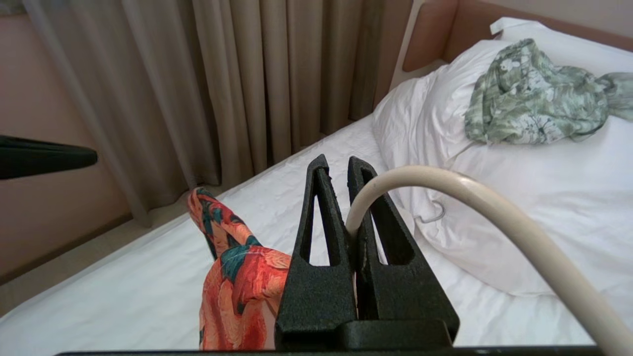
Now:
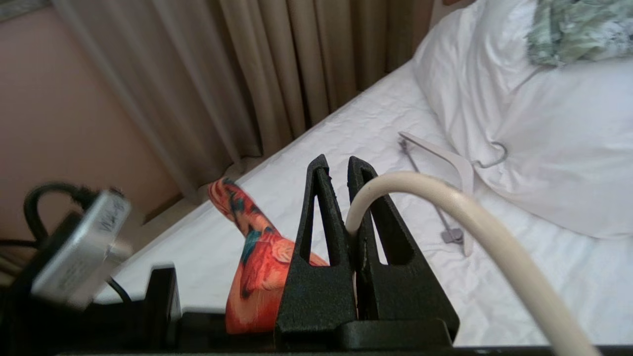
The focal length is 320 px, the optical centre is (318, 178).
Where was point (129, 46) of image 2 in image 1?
[98, 62]
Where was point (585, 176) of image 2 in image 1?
[504, 240]
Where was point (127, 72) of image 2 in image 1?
[92, 87]
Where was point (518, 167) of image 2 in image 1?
[452, 225]
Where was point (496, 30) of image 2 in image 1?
[441, 104]
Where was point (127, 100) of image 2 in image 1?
[86, 114]
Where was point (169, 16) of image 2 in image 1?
[145, 40]
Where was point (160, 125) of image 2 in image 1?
[117, 142]
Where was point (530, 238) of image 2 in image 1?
[459, 291]
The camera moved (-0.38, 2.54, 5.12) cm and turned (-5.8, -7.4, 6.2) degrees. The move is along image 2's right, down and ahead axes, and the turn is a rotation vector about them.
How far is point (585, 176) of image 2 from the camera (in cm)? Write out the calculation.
Same point in image 1: (504, 240)
Lens distortion: small
Without the rotation = (504, 240) rotated by (5.8, 7.4, -6.2) degrees = (566, 187)
Parallax in x = 566 − 585 = -19 px
Pixels from centre = 566 − 318 = 248 px
Depth = (focal length × move right − pixels from centre × move ahead) / parallax = (320 × (-0.38) − 248 × 5.12) / (-19) = (-121.6 − 1269.76) / (-19) = -1391.36 / (-19) = 73.2 cm
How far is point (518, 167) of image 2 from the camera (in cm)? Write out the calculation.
Same point in image 1: (452, 225)
Lens distortion: small
Without the rotation = (452, 225) rotated by (5.8, 7.4, -6.2) degrees = (505, 176)
Parallax in x = 505 − 518 = -13 px
Pixels from centre = 505 − 318 = 187 px
Depth = (focal length × move right − pixels from centre × move ahead) / parallax = (320 × (-0.38) − 187 × 5.12) / (-13) = (-121.6 − 957.44) / (-13) = -1079.04 / (-13) = 83.0 cm
